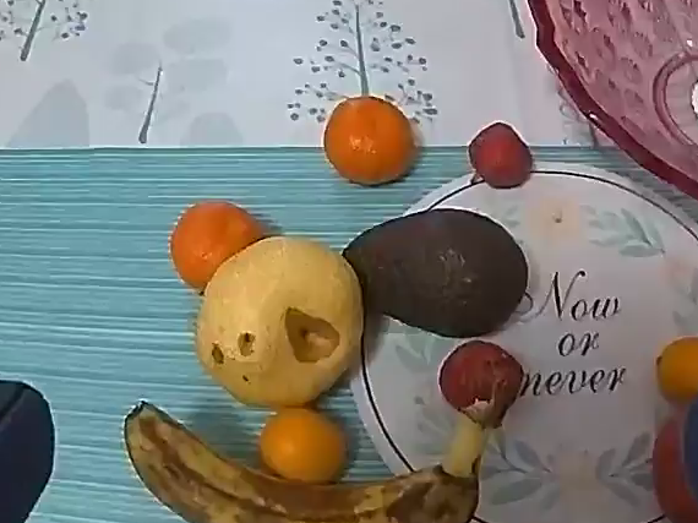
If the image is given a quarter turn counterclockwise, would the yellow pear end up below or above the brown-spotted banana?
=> Below
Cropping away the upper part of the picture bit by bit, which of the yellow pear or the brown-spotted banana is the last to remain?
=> The brown-spotted banana
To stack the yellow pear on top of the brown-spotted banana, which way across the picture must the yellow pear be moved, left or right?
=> Right
